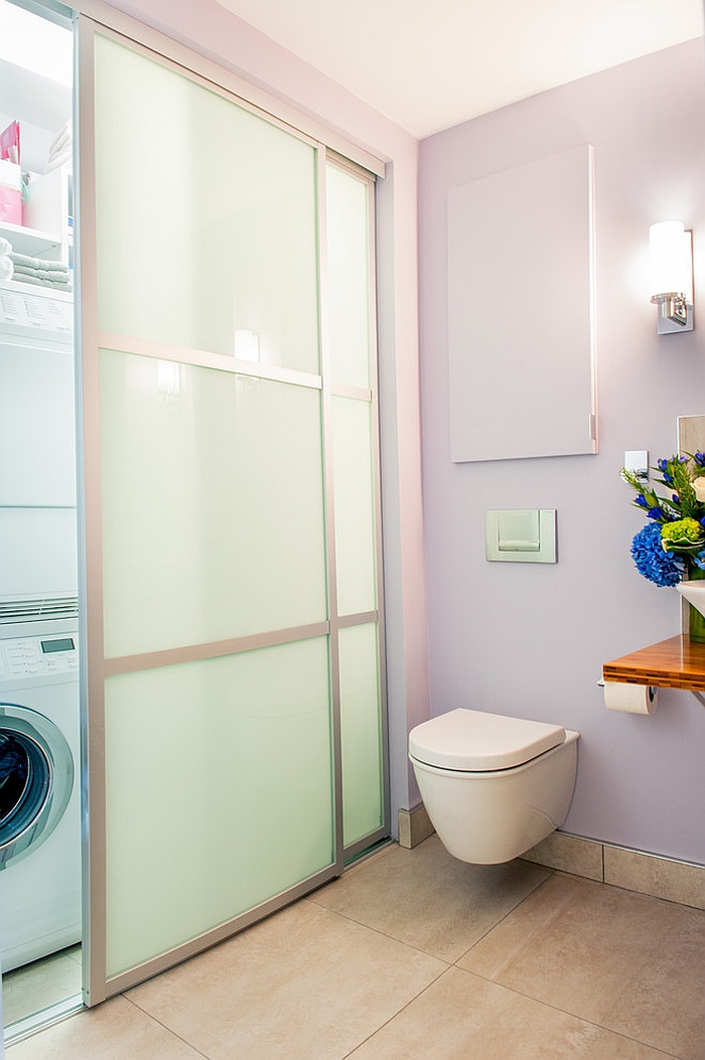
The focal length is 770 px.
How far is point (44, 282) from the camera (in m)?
1.98
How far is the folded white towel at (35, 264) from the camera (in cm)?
198.4
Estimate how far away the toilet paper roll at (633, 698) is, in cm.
202.7
